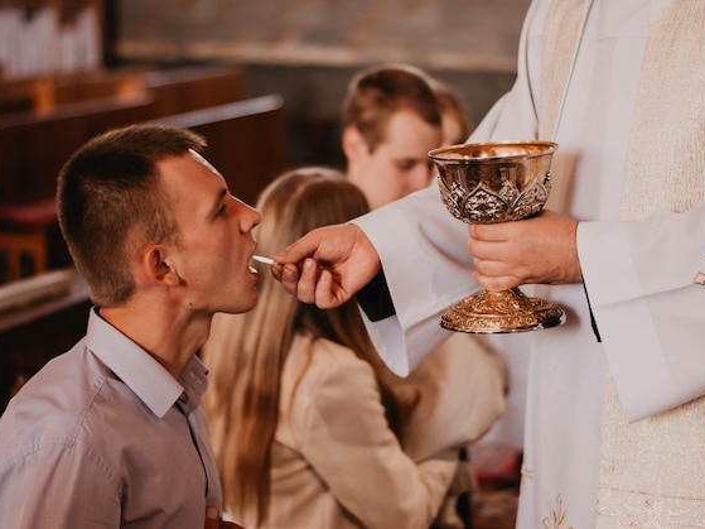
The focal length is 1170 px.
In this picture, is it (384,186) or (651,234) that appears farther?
(384,186)

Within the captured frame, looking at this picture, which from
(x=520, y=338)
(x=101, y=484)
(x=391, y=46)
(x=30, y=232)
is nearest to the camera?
(x=101, y=484)

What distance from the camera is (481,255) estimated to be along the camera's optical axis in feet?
6.89

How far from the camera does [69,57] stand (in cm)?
1475

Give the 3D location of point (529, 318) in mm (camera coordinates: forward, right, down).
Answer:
(2057, 312, 96)

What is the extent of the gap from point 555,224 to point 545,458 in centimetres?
54

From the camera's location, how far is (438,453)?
348cm

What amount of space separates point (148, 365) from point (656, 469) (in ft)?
3.28

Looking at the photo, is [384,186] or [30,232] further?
[30,232]

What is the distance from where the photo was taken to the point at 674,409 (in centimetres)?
222

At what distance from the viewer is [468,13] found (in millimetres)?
12828

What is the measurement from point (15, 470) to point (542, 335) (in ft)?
3.57

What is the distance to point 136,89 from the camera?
11.2 m

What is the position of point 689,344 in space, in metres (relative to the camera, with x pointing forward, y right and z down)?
(2.08, 0.60, 0.14)

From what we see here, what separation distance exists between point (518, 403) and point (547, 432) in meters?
1.65

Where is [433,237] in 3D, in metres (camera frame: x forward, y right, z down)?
(2.45, 0.17, -0.06)

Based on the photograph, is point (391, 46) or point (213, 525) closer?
point (213, 525)

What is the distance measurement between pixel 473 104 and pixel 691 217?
10688 millimetres

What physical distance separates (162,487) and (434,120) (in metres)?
2.30

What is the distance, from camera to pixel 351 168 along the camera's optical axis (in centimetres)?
417

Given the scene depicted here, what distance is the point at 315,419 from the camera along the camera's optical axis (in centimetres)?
295

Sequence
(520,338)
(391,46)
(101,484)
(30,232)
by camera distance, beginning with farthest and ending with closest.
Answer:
(391,46) > (30,232) > (520,338) > (101,484)

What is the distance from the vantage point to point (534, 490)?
2401 mm
